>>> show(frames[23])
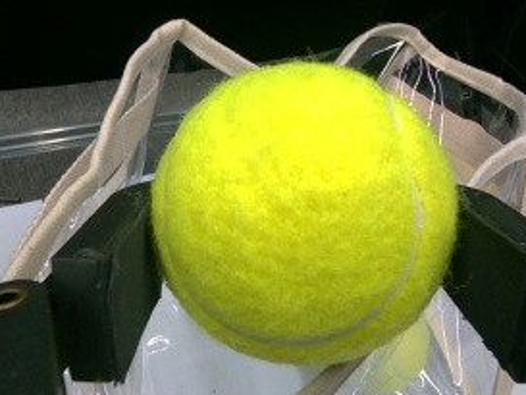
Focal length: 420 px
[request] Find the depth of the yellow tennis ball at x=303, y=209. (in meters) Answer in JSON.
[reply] {"value_m": 0.054}
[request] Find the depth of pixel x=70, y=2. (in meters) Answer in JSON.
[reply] {"value_m": 1.069}
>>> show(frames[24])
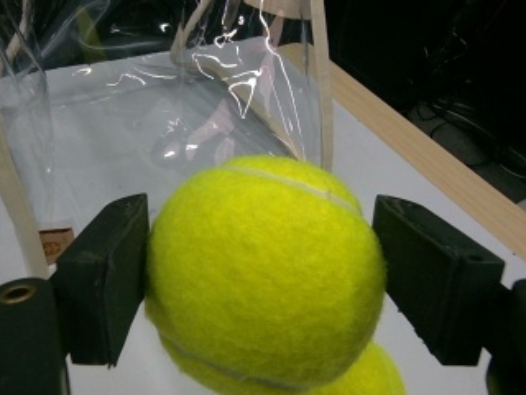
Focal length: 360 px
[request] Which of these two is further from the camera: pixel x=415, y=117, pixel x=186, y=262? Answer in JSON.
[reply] {"value": "pixel x=415, y=117"}
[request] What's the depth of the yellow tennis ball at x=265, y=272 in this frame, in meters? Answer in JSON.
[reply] {"value_m": 0.066}
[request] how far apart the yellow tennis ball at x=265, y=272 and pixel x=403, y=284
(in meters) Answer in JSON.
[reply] {"value_m": 0.036}
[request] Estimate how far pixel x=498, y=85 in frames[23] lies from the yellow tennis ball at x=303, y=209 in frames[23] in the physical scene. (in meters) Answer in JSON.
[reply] {"value_m": 0.277}
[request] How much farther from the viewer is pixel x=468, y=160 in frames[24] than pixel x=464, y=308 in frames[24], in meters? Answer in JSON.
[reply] {"value_m": 1.479}
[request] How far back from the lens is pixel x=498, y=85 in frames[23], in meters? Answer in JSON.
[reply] {"value_m": 0.274}
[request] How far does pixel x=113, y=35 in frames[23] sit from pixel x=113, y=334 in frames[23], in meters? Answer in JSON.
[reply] {"value_m": 1.284}
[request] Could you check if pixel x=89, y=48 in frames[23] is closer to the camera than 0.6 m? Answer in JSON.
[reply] {"value": false}
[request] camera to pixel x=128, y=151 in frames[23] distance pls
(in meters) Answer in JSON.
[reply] {"value_m": 0.207}
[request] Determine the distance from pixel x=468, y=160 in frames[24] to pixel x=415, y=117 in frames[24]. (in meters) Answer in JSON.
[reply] {"value_m": 0.293}
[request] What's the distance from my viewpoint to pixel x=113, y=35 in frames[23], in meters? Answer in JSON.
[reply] {"value_m": 1.184}
